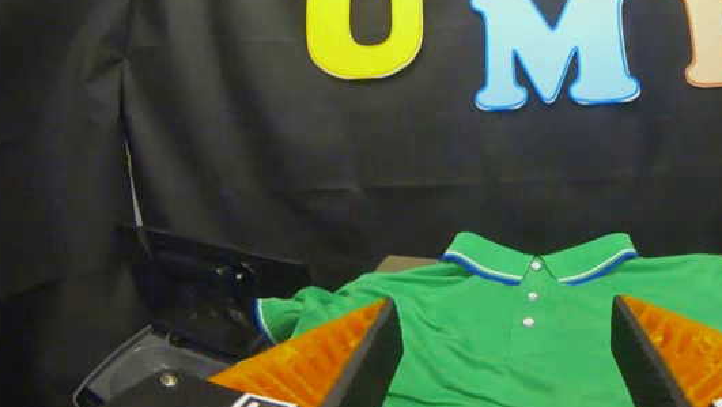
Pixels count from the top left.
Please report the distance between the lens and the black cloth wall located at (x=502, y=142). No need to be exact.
Roughly 889 mm
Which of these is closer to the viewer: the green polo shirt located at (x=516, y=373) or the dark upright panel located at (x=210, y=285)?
The green polo shirt
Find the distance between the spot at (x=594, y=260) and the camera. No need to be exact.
Roughly 358 mm
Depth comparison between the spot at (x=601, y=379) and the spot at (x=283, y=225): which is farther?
The spot at (x=283, y=225)
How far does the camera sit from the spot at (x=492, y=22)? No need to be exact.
Roughly 827 mm
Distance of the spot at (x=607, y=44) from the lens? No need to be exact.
Roughly 734 mm
